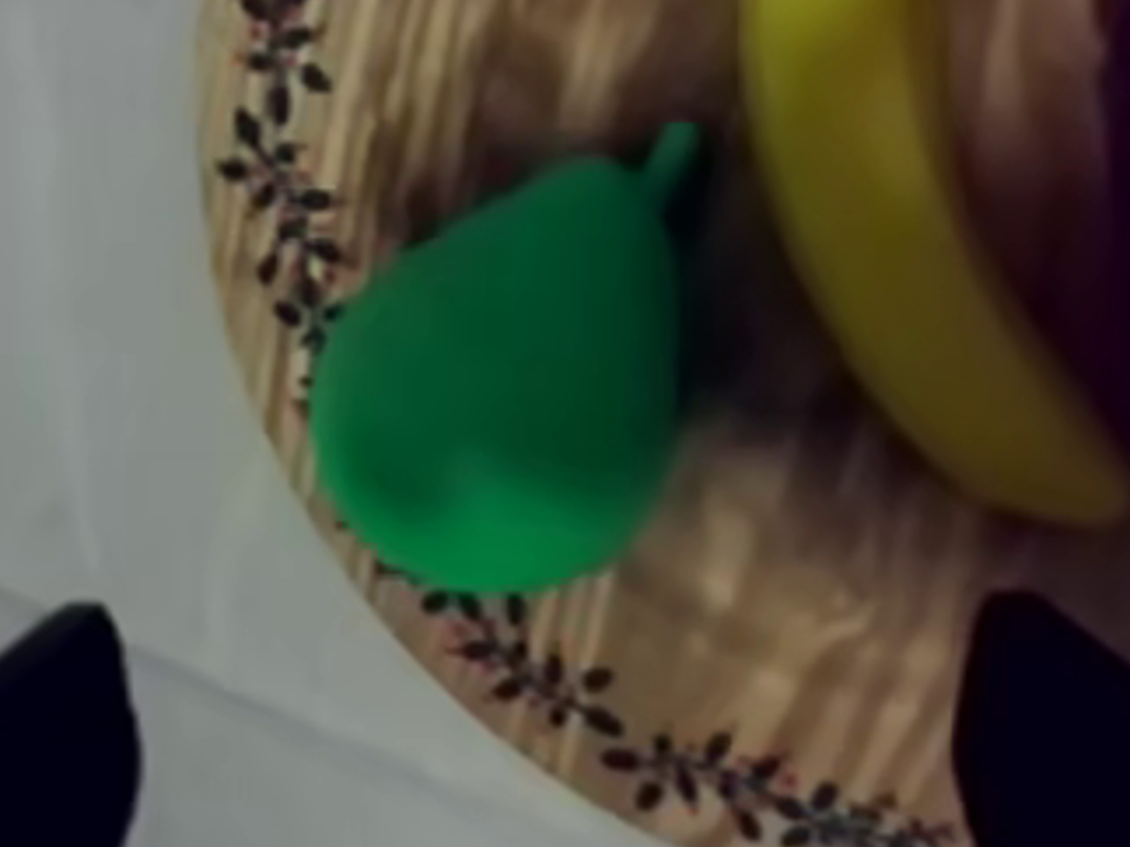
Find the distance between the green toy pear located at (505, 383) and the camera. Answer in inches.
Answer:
8.8 in.
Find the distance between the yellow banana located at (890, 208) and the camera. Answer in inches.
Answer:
8.4 in.
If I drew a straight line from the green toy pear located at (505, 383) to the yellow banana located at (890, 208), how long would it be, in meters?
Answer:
0.068 m.
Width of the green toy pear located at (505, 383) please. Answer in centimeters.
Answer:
6.2 cm.
